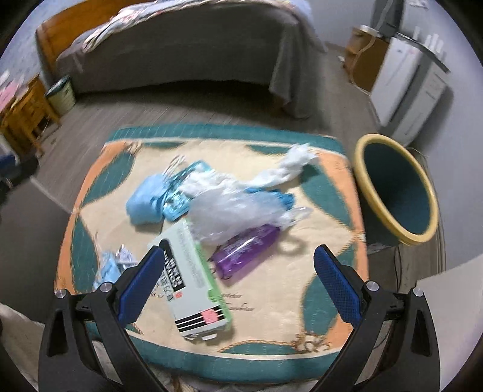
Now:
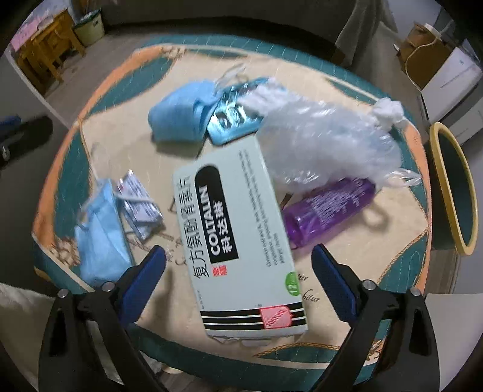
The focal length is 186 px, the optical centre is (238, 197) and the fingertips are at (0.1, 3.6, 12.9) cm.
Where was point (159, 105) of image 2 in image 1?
[130, 200]
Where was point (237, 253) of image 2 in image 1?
[184, 284]
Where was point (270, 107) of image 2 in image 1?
[199, 189]
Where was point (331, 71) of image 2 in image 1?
[250, 136]
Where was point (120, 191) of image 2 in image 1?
[119, 259]
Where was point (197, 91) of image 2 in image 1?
[152, 186]
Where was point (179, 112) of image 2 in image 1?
[143, 206]
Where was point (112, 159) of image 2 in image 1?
[108, 237]
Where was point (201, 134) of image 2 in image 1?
[159, 217]
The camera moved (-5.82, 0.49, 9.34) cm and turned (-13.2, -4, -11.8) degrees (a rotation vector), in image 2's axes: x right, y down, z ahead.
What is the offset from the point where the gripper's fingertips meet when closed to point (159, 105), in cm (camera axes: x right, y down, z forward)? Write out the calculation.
Match in image 1: (130, 200)
Lens distortion: too large to triangulate
Estimated depth ≈ 13.8 cm
Right of the camera ≈ -7.0 cm
Down from the camera ≈ -8.1 cm
From the fingertips = (right, down, depth) - fingertips = (-7.0, -8.1, 13.8) - (0.1, 3.6, 12.9) = (-7.1, -11.7, 0.9) cm
Would the fingertips close on that exact spot? no
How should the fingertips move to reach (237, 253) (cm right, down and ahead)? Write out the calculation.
Match in image 1: (184, 284)
Lens distortion: too large to triangulate
Estimated depth ≈ 10.4 cm
Right of the camera = (x - centre x) · depth / focal length = (237 - 238) · 10.4 / 186 = -0.1 cm
Down from the camera = (y - centre y) · depth / focal length = (253 - 197) · 10.4 / 186 = 3.1 cm
From the fingertips = (right, down, depth) - fingertips = (-0.1, 3.1, 10.4) - (0.1, 3.6, 12.9) = (-0.2, -0.5, -2.5) cm
Would the fingertips close on that exact spot? maybe
